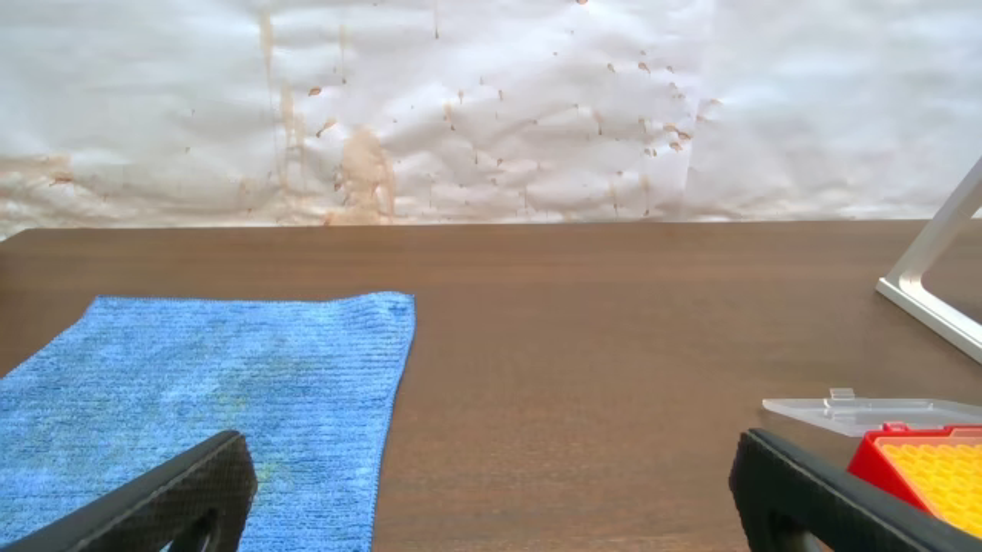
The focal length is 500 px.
Q1. is the cloth located at (183,400) on the gripper's right side
Answer yes or no.
A1. no

Q2. is the tip box located at (921,459) on the gripper's right side
Answer yes or no.
A2. yes

Q3. Give the along-axis distance from the fingertip plane to the tip box located at (921,459). Report lengths in inches. A rough figure will do.
A3. 5

Q4. how far do the fingers have to go forward to get to the cloth located at (183,400)
Report lengths in inches. A rough figure will do.
A4. 7

